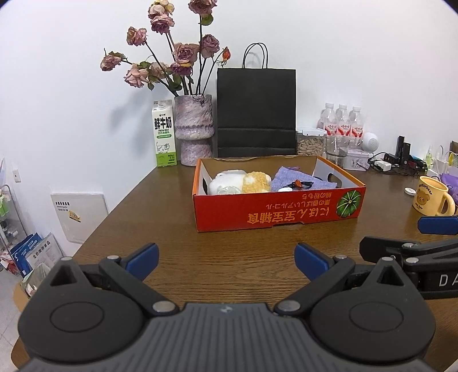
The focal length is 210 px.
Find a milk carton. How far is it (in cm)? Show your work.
Pixel: (164, 133)
Endpoints: (153, 134), (174, 132)
Size in the image = √((174 − 153)² + (134 − 132)²) = 21 px
True size ≈ 7.2 cm
Distance = focal length × true size ÷ size in the image = 210 × 7.2 ÷ 21 = 72.0 cm
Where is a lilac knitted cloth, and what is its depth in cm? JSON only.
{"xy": [299, 176], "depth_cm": 47.5}
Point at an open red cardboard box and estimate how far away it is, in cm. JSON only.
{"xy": [279, 212], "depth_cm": 36.0}
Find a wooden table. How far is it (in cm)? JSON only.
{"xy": [172, 257], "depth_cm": 30.8}
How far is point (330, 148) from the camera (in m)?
0.68
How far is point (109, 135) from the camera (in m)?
0.81
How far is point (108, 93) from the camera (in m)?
0.73
